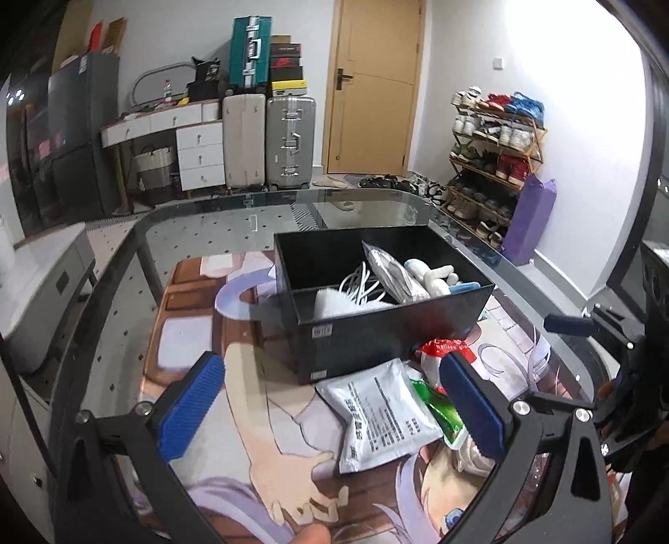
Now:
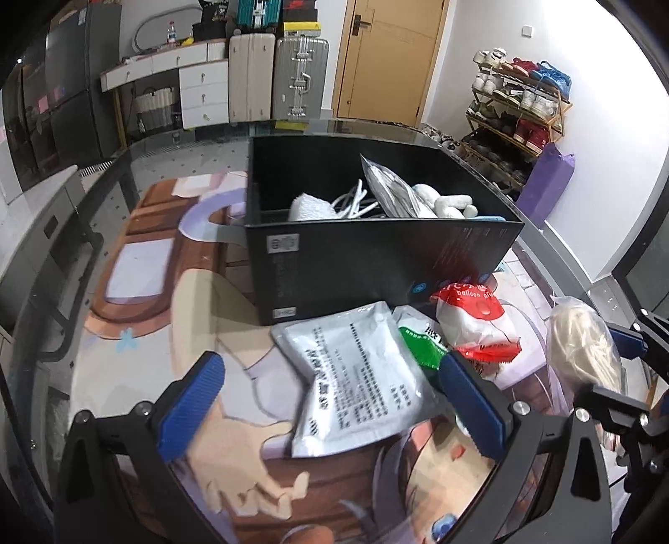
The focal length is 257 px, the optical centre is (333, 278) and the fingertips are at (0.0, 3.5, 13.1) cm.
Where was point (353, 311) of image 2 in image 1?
[375, 368]
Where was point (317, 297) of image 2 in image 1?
[343, 361]
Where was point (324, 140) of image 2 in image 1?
[332, 233]
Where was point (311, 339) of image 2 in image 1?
[346, 391]
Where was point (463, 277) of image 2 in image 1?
[449, 333]
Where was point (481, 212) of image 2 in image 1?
[461, 278]
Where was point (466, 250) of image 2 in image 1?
[449, 315]
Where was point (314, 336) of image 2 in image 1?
[349, 389]
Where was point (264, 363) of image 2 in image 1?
[308, 412]
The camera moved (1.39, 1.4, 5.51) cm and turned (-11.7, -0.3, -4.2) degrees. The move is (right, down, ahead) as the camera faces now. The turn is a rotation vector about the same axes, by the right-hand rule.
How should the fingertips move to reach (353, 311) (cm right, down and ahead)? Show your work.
Match in image 1: (375, 368)
Lens distortion: too large to triangulate
Depth by eye ~ 15.0 cm
Right of the camera = (x - centre x) * depth / focal length = (353 - 333) * 15.0 / 257 = 1.2 cm
Down from the camera = (y - centre y) * depth / focal length = (311 - 278) * 15.0 / 257 = 1.9 cm
From the fingertips = (right, down, depth) - fingertips = (1.2, 1.9, 15.0) - (0.0, 3.5, 13.1) = (1.2, -1.6, 1.9) cm
If I closed now, would that point be between the fingertips? no
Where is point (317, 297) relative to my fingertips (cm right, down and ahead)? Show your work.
Match in image 1: (343, 361)
Lens distortion: small
Without the rotation = (343, 361) rotated by (11.7, 0.3, 4.2) degrees = (340, 306)
Disparity in x = 340 - 317 = 23 px
Pixels from centre = 340 - 333 = 7 px
Depth = (focal length * move right - pixels from centre * move ahead) / disparity = (257 * 1.39 - 7 * 5.51) / 23 = (357.23 - 38.57) / 23 = 318.66 / 23 = 13.9 cm
Right of the camera = (x - centre x) * depth / focal length = (317 - 333) * 13.9 / 257 = -0.9 cm
Down from the camera = (y - centre y) * depth / focal length = (297 - 278) * 13.9 / 257 = 1.0 cm
From the fingertips = (right, down, depth) - fingertips = (-0.9, 1.0, 13.9) - (0.0, 3.5, 13.1) = (-0.9, -2.5, 0.8) cm
If I closed now, would that point be between the fingertips? no
